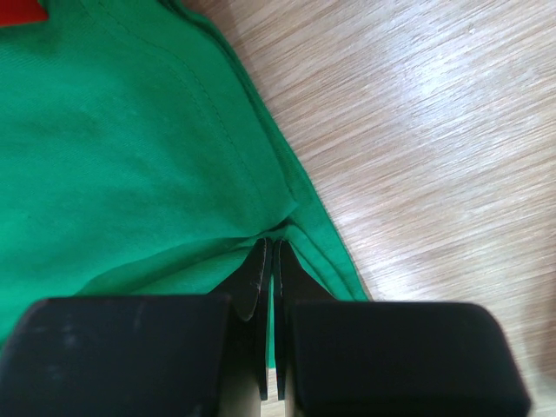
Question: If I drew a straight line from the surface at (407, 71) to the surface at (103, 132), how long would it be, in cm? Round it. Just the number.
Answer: 12

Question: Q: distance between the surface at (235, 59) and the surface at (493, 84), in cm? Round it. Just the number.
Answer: 9

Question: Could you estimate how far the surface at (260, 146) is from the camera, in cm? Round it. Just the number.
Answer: 14

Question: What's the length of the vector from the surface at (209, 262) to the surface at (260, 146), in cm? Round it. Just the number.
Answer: 7

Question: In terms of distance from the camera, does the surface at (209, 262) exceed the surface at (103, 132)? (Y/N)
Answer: Y

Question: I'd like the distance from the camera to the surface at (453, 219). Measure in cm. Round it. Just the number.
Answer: 15

